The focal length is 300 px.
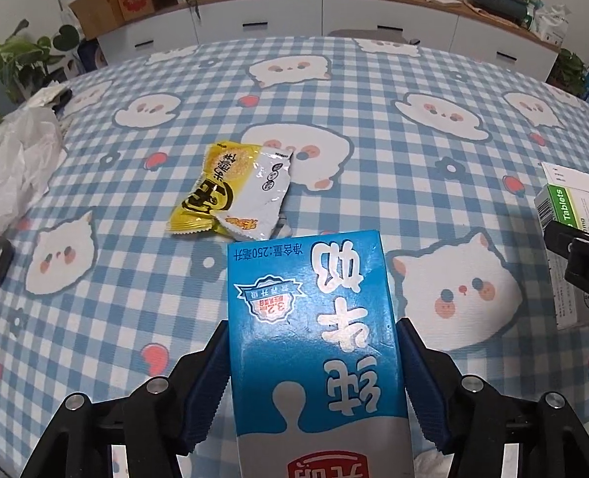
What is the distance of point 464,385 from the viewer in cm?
6.7

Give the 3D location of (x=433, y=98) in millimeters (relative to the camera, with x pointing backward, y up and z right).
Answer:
(-296, 165, 157)

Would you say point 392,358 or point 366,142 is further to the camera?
point 366,142

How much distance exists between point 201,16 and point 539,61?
1570 mm

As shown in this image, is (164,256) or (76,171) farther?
(76,171)

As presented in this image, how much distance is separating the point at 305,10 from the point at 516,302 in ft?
4.239

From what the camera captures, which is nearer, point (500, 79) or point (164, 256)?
point (164, 256)

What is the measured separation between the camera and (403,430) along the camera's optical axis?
3.38 inches

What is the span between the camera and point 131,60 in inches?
16.58

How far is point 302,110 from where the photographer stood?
0.288m

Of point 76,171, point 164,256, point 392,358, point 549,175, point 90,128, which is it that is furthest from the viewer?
point 90,128

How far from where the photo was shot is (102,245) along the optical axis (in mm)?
223

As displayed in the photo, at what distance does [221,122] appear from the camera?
28.7cm

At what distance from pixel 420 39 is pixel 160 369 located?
1420mm

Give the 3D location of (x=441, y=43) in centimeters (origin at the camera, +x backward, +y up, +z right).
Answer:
(-100.9, 87.1, 62.0)

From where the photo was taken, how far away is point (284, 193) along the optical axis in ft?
0.718

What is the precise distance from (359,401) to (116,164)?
0.307 meters

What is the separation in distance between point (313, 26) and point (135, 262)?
4.157 ft

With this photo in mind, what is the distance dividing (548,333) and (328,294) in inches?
7.45

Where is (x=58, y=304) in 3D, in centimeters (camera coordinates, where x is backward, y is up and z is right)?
(-19.7, -5.2, -20.4)

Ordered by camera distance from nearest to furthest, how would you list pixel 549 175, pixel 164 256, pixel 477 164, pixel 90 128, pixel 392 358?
pixel 392 358, pixel 549 175, pixel 164 256, pixel 477 164, pixel 90 128

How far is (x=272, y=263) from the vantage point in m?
0.118

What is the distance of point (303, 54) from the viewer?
1.166 ft
